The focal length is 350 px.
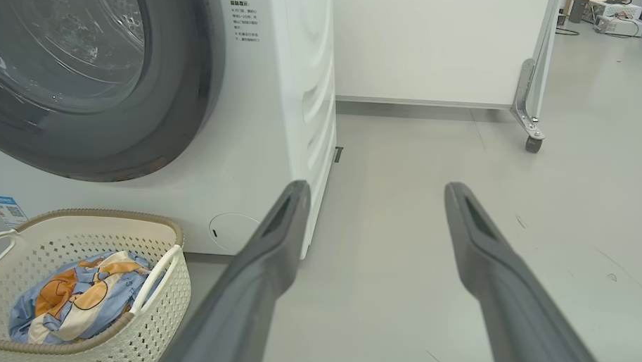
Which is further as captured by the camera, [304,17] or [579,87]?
[579,87]

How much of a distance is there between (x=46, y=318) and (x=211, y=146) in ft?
0.924

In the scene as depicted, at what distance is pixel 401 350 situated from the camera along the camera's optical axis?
1.579 feet

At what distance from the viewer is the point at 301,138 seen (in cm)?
50.3

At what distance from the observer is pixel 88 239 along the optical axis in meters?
0.562

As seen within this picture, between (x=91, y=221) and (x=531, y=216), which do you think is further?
(x=531, y=216)

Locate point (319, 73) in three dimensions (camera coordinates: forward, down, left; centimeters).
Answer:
(59.1, -18.6, 0.3)

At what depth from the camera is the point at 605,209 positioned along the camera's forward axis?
666 millimetres

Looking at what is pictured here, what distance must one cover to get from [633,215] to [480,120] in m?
0.463

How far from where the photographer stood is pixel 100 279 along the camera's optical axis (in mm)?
471

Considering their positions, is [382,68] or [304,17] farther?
[382,68]

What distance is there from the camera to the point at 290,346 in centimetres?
50.0

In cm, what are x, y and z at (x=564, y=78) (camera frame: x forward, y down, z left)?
(125.3, -40.7, -96.8)

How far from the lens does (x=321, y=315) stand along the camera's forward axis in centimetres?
53.2

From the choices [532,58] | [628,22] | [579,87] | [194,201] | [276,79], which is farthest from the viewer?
[628,22]

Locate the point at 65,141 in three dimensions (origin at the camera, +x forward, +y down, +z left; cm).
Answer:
(46.1, -5.0, 31.8)

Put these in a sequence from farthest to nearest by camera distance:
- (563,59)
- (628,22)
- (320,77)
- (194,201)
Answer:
(628,22), (563,59), (320,77), (194,201)

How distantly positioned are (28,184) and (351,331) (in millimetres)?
526

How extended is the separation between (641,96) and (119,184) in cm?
159.0

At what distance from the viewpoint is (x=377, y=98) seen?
959mm

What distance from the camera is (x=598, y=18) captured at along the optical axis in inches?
73.14

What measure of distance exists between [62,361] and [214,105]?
32.6 centimetres

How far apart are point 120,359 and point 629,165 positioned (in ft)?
3.553
